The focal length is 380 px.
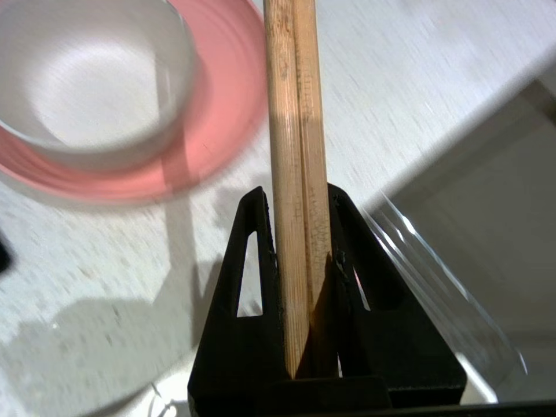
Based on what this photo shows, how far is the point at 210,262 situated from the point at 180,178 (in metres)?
0.06

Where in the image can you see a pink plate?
(219, 127)

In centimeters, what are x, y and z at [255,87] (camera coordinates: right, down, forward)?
(-1.8, -9.1, 28.6)

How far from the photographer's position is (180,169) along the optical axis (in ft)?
0.84

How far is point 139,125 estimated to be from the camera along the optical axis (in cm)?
26.3

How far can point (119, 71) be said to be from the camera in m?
0.27

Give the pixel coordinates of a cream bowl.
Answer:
(75, 76)

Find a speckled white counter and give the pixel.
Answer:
[92, 272]

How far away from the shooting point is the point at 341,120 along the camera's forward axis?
274 mm

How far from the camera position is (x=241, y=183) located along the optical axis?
26.6cm

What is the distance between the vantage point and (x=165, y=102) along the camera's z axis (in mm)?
272

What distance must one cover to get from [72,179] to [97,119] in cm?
4.6

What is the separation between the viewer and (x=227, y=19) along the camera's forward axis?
0.978 ft

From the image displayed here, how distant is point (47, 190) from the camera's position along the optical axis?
0.23 m

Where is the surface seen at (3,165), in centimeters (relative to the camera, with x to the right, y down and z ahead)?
(-17.2, -2.7, 23.1)
